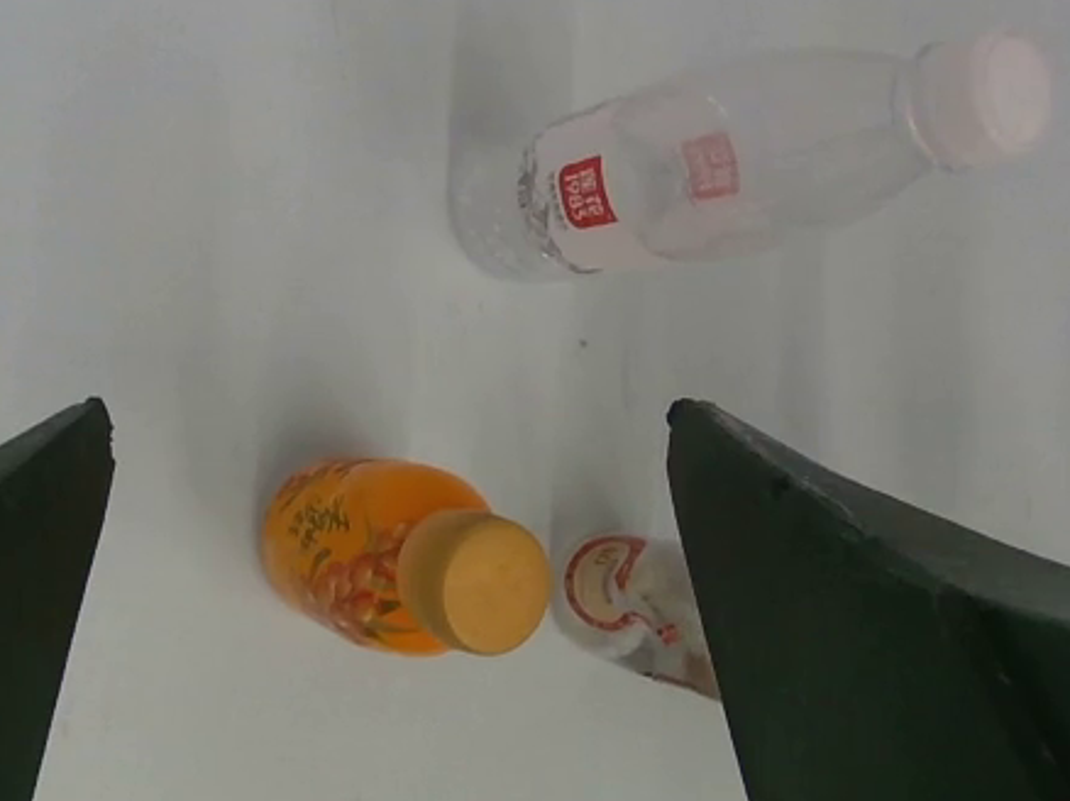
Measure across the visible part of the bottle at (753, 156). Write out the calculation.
Physical span ≈ 5.5 cm
Edges: (724, 67), (780, 236)
Span in pixels = sqrt((780 - 724)^2 + (236 - 67)^2) = 178 px
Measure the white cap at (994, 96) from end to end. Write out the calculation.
Physical span ≈ 3.3 cm
Edges: (915, 113), (1049, 86)
Span in pixels = sqrt((1049 - 915)^2 + (113 - 86)^2) = 137 px
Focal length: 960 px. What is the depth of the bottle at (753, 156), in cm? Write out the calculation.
Distance = focal length * physical span / span in pixels = 960 * 5.5 / 178 = 29.7 cm
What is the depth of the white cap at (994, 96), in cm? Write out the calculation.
Distance = focal length * physical span / span in pixels = 960 * 3.3 / 137 = 23.1 cm
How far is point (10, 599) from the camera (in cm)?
11.0
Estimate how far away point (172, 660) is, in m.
0.351
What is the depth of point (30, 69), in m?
0.347
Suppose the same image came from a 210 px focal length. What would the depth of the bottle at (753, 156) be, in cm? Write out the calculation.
Distance = focal length * physical span / span in pixels = 210 * 5.5 / 178 = 6.5 cm
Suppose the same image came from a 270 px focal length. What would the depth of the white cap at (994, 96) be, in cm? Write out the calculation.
Distance = focal length * physical span / span in pixels = 270 * 3.3 / 137 = 6.5 cm
